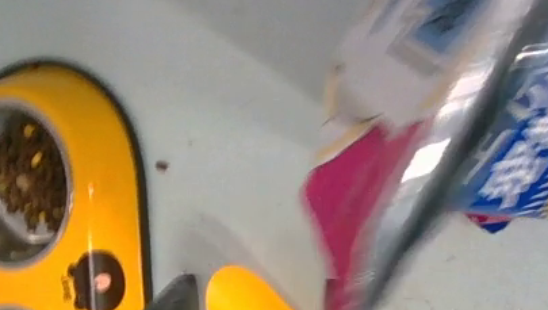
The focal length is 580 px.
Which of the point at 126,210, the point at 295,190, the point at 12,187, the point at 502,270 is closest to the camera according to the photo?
the point at 502,270

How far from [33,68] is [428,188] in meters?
0.489

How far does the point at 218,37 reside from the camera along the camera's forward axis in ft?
1.485

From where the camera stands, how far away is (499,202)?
0.183 meters

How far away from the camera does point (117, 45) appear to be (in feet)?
1.595

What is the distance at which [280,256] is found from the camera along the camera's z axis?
1.420 feet

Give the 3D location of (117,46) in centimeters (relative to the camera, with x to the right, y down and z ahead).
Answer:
(-12.9, -8.8, 48.6)

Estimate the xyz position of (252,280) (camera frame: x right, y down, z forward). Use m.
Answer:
(-0.015, 0.085, 0.386)

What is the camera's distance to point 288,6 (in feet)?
1.418

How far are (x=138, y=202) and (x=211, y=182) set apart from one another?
6.9 centimetres

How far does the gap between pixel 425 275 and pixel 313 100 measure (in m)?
0.146

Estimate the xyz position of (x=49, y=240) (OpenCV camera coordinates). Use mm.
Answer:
(-193, 73, 491)

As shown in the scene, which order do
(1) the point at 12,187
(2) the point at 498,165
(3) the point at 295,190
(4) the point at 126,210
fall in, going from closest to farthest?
(2) the point at 498,165 → (3) the point at 295,190 → (4) the point at 126,210 → (1) the point at 12,187

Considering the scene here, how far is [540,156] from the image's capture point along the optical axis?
0.590ft

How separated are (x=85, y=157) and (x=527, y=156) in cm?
35.3

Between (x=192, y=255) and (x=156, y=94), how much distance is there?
0.132 metres

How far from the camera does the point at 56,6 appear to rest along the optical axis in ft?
1.670

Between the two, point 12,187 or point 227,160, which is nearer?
point 227,160

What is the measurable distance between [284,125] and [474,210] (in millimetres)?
260

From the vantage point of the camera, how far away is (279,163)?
1.422ft

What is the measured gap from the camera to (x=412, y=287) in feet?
1.304

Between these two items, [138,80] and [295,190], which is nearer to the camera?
[295,190]

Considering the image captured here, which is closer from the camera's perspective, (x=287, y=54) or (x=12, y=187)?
(x=287, y=54)
